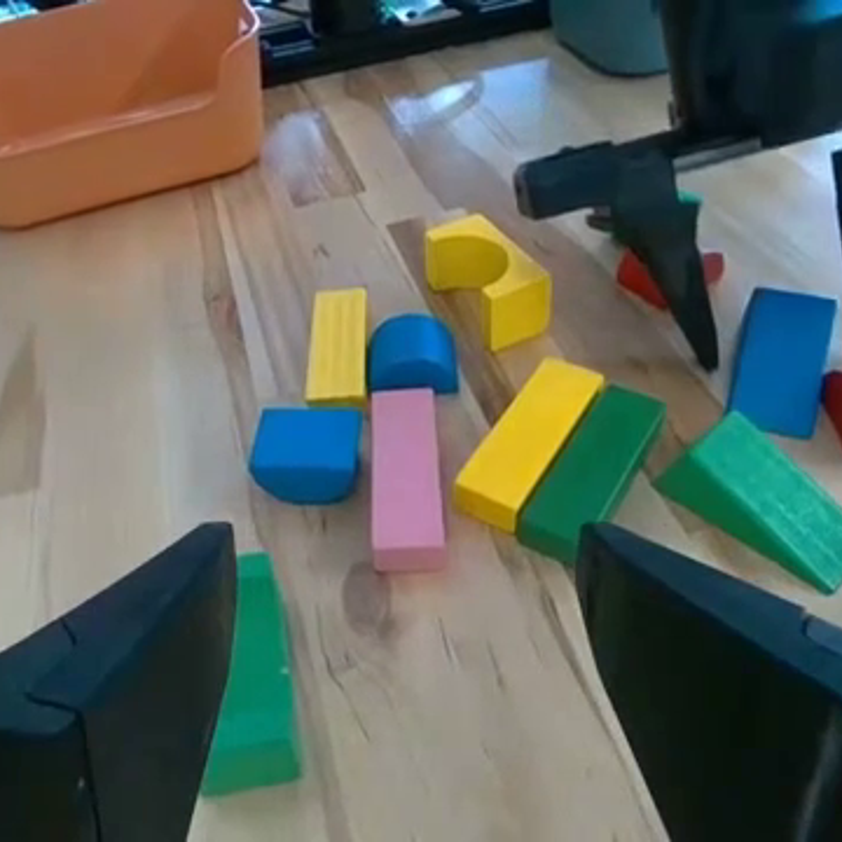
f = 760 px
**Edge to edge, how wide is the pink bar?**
2.3 centimeters.

